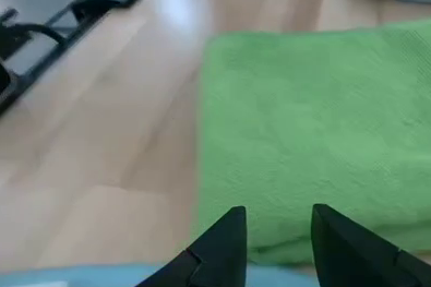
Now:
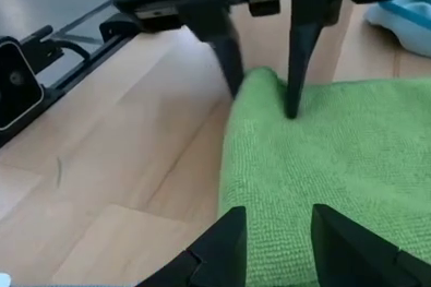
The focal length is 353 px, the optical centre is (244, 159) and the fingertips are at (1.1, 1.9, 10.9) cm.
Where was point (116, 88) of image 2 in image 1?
[91, 68]
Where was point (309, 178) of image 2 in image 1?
[292, 137]
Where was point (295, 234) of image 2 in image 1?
[278, 192]
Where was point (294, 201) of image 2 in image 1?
[276, 160]
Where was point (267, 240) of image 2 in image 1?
[251, 202]
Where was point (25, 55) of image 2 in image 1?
out of view
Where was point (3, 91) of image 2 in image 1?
out of view
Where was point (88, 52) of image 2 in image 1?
[63, 36]
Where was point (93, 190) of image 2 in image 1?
[74, 172]
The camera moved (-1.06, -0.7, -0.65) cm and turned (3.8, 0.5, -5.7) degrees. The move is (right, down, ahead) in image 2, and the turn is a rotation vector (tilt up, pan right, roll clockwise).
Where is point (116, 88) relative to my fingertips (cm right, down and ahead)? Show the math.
In image 1: (91, 68)
Lens distortion: small
Corrected for the turn = (91, 68) rotated by (-3.8, -0.5, 5.7) degrees = (98, 78)
Parallax in x = 98 - 116 = -18 px
Pixels from centre = 98 - 244 = -146 px
Depth = (focal length × move right - pixels from centre × move ahead) / parallax = (353 × (-1.06) - (-146) × (-0.65)) / (-18) = (-374.18 - 94.9) / (-18) = -469.08 / (-18) = 26.1 cm
Right of the camera = (x - centre x) × depth / focal length = (116 - 244) × 26.1 / 353 = -9.5 cm
Down from the camera = (y - centre y) × depth / focal length = (88 - 159) × 26.1 / 353 = -5.2 cm
From the fingertips = (right, down, depth) - fingertips = (-9.5, -5.2, 26.1) - (1.1, 1.9, 10.9) = (-10.6, -7.1, 15.2) cm
Would the fingertips close on that exact spot? no
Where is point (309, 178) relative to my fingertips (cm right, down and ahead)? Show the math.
In image 1: (292, 137)
Lens distortion: small
Corrected for the turn = (292, 137) rotated by (-3.8, -0.5, 5.7) degrees = (290, 165)
Parallax in x = 290 - 309 = -19 px
Pixels from centre = 290 - 244 = 46 px
Depth = (focal length × move right - pixels from centre × move ahead) / parallax = (353 × (-1.06) - 46 × (-0.65)) / (-19) = (-374.18 - (-29.9)) / (-19) = -344.28 / (-19) = 18.1 cm
Right of the camera = (x - centre x) × depth / focal length = (309 - 244) × 18.1 / 353 = 3.3 cm
Down from the camera = (y - centre y) × depth / focal length = (178 - 159) × 18.1 / 353 = 1.0 cm
From the fingertips = (right, down, depth) - fingertips = (3.3, 1.0, 18.1) - (1.1, 1.9, 10.9) = (2.2, -0.9, 7.2) cm
Would the fingertips close on that exact spot? no
